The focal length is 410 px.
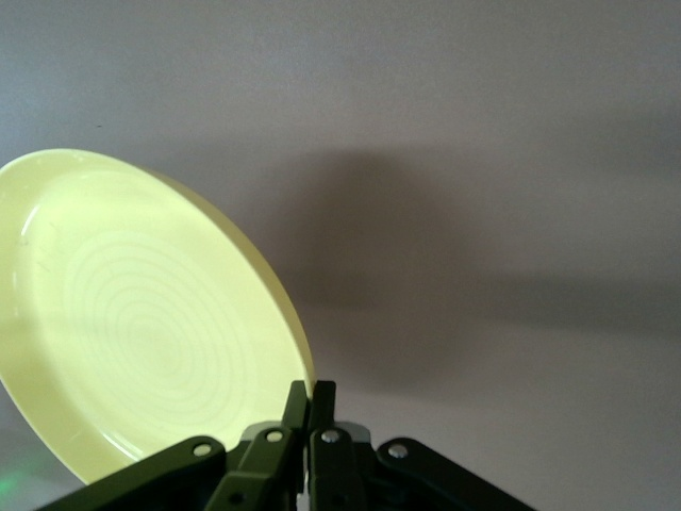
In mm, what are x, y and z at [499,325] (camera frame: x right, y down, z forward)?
(106, 46, 279)

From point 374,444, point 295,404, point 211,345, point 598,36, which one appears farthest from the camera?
point 374,444

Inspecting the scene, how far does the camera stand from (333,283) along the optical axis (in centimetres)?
31.2

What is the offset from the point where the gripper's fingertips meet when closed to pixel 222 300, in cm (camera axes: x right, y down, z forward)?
(-3.8, -4.2, 0.4)

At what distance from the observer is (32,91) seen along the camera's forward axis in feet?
1.138

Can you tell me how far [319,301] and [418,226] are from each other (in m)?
0.101

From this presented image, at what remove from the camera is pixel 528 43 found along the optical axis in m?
0.216

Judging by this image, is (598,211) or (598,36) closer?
(598,36)

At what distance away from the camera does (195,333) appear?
182 millimetres

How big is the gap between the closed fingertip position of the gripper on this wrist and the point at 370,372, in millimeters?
172

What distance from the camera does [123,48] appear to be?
302 mm

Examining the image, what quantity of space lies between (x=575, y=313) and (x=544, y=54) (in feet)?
0.506

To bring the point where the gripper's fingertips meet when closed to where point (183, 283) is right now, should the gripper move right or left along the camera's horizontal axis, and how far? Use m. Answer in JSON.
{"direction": "left", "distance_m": 0.056}

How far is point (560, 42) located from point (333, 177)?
14.9cm

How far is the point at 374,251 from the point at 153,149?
19.4 cm

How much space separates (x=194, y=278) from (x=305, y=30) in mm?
176

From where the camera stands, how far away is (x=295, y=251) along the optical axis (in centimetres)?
31.4

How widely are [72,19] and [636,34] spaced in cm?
37.1

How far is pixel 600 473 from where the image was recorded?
292mm

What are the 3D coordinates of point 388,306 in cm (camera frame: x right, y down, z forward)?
(3.4, 3.6, 30.3)

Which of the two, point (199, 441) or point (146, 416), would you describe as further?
point (146, 416)

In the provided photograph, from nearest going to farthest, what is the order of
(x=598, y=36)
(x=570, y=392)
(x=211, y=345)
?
(x=211, y=345), (x=598, y=36), (x=570, y=392)

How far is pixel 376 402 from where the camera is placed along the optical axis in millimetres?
340

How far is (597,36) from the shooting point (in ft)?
0.673

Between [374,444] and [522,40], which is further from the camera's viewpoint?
[374,444]

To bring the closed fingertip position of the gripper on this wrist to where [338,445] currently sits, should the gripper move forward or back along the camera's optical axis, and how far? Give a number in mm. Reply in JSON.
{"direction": "back", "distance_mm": 50}

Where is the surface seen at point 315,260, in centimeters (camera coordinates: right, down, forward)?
(-2.1, 0.2, 31.0)
